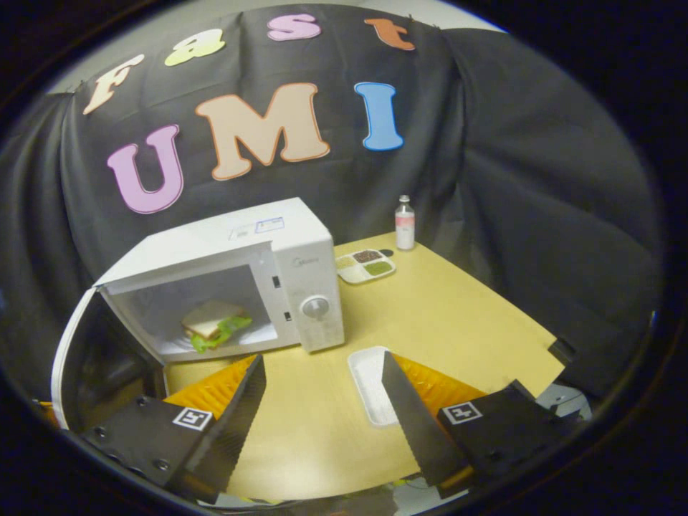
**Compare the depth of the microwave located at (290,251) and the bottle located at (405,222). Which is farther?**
The farther one is the bottle.

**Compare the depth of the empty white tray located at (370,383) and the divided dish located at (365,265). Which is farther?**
The farther one is the divided dish.

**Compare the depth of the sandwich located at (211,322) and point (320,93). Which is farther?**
The farther one is point (320,93).

